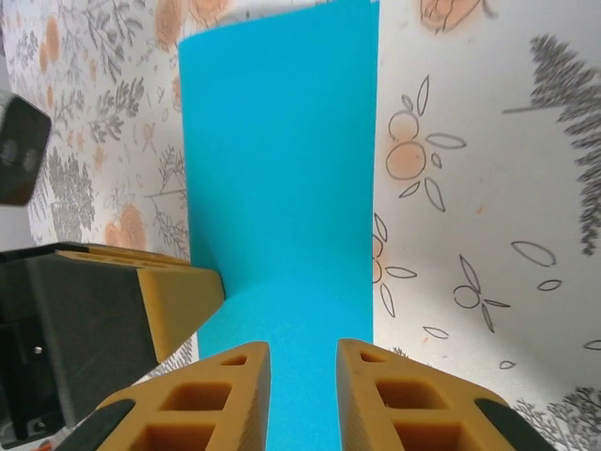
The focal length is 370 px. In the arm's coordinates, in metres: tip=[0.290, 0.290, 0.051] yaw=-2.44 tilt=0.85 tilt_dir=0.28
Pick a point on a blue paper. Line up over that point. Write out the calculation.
Blue paper: at (278, 89)
Where the gripper would land: (387, 318)
Error right in the image ≈ -0.046 m
Error up in the image ≈ 0.078 m
Image right, in the arm's axes = (cos(yaw), sin(yaw)) = (cos(-2.44), sin(-2.44)) = (-0.764, -0.645)
Image up, in the arm's axes = (-sin(yaw), cos(yaw)) = (0.645, -0.764)
Move = error right × image right + error up × image up = -0.046 × (-0.764, -0.645) + 0.078 × (0.645, -0.764) = (0.085, -0.030) m
New position = tip + move = (0.290, 0.290) + (0.085, -0.030) = (0.375, 0.260) m
Distance to move = √(0.085² + (-0.030)²) = 0.090 m
Lined up before the move (within 0.02 m)? 0.090 ≥ 0.02, so no
